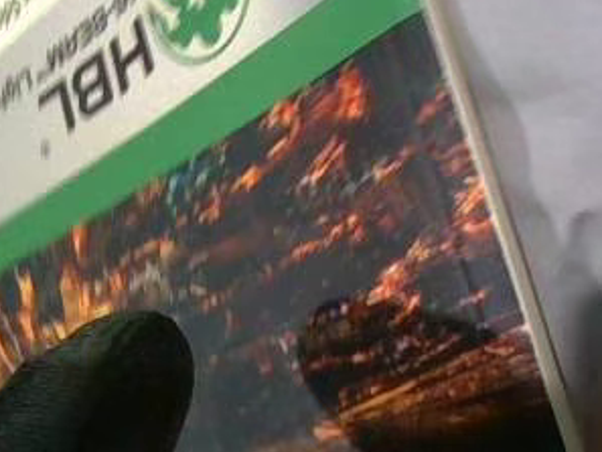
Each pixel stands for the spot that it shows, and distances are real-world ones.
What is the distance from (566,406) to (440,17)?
5.5 centimetres

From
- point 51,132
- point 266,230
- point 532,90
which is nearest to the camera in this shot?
point 532,90

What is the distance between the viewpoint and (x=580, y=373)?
0.105m

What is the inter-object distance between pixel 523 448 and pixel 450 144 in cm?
4.3

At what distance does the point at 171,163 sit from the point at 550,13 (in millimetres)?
69

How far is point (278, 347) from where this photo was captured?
0.440 ft

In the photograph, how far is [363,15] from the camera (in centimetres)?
11.9

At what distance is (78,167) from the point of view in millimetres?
160

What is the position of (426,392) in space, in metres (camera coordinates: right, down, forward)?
(0.018, 0.024, 0.117)

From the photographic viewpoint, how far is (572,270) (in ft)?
0.350

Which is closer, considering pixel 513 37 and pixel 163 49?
pixel 513 37

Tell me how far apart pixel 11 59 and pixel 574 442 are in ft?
0.419

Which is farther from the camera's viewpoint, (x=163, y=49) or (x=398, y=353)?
(x=163, y=49)

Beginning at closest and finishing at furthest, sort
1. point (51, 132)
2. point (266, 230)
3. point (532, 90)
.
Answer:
point (532, 90) < point (266, 230) < point (51, 132)

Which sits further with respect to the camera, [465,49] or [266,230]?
[266,230]

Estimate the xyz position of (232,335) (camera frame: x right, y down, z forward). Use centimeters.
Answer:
(-1.1, 1.9, 14.0)

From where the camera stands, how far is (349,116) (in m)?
0.122

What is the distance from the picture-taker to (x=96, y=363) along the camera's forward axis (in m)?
0.082

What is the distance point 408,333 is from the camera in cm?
11.8

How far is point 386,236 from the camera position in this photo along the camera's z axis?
0.119 m

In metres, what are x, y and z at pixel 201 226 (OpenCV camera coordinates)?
(-0.017, 0.000, 0.142)

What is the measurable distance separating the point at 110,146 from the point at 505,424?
0.285 ft
